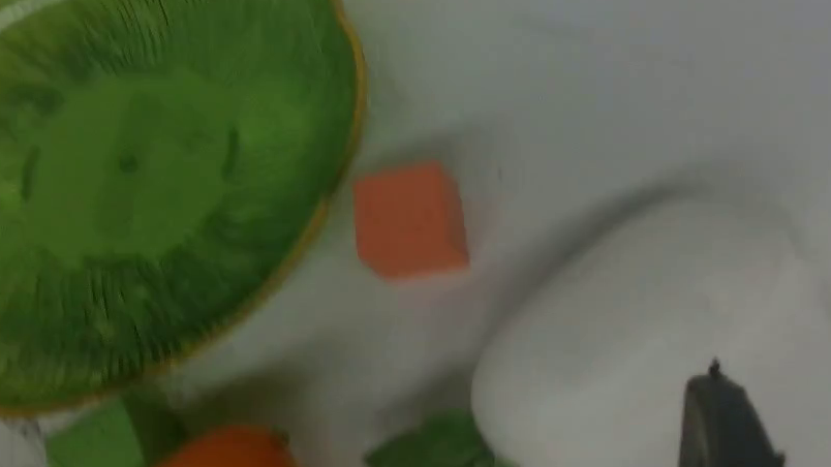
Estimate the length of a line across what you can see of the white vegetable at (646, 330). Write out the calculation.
Real size ≈ 13.1 cm
Endpoints: (514, 460), (766, 214)
Size in pixels = √((766 - 514)² + (460 - 214)²) = 352 px
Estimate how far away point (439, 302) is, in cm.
37.3
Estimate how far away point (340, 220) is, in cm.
40.0
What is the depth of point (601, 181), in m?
0.379
